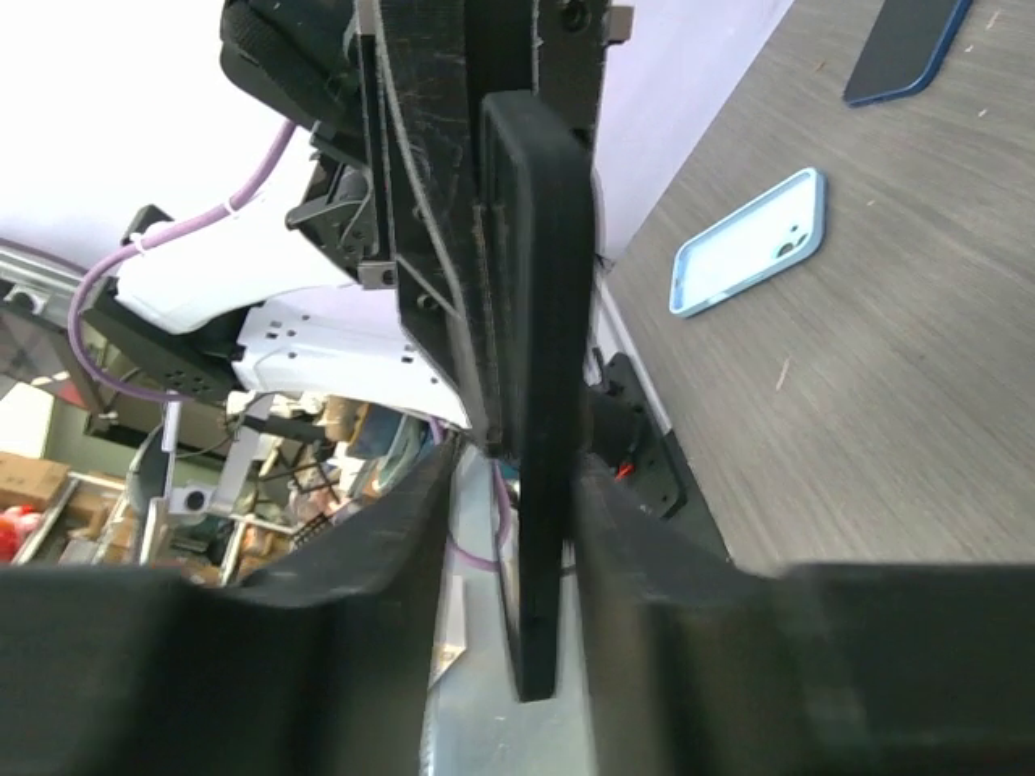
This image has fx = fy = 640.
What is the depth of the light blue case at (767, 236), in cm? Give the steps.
True size ≈ 15.5 cm
Edge pixels: (670, 296), (826, 200)
Apparent size = √((826 - 670)² + (296 - 200)²) = 183 px
Distance from the camera = focal length · true size / apparent size = 640 · 15.5 / 183 = 54.2 cm
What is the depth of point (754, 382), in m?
0.454
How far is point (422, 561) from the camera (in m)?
0.107
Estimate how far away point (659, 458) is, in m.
0.509
